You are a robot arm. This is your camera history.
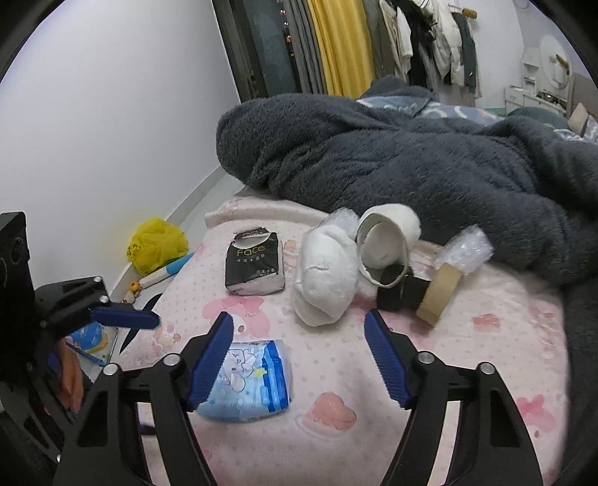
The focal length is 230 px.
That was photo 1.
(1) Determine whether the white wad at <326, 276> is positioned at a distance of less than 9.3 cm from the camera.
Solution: no
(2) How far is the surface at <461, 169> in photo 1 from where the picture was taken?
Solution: ~18.7 cm
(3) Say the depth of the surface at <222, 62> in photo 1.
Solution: ~155.4 cm
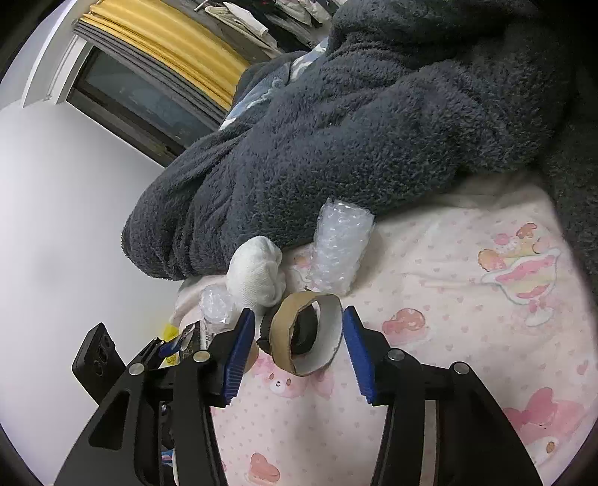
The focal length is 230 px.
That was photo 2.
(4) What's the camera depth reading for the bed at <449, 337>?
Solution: ~9.5 cm
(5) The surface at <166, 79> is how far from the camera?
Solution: ~119.3 cm
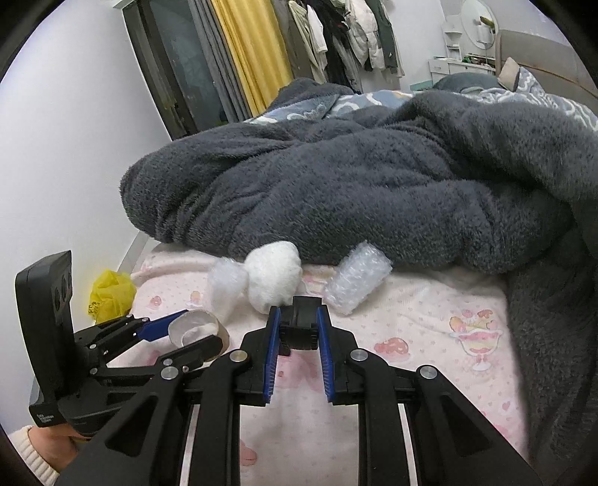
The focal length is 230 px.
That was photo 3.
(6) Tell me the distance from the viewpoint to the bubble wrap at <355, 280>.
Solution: ~18.8 cm
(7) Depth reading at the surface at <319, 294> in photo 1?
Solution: ~15.4 cm
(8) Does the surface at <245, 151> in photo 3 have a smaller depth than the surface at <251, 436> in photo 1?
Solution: no
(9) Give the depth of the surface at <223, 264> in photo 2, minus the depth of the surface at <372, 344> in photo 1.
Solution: 17.2 cm
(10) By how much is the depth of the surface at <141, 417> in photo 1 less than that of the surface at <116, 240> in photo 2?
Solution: 104.8 cm
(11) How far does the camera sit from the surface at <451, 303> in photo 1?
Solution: ~16.9 cm
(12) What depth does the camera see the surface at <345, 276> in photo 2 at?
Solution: ~15.4 cm
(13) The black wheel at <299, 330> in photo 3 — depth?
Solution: ~11.1 cm
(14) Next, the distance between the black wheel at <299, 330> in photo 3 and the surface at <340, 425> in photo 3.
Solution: ~9.0 cm
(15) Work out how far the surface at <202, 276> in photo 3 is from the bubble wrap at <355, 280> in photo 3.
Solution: ~19.3 cm
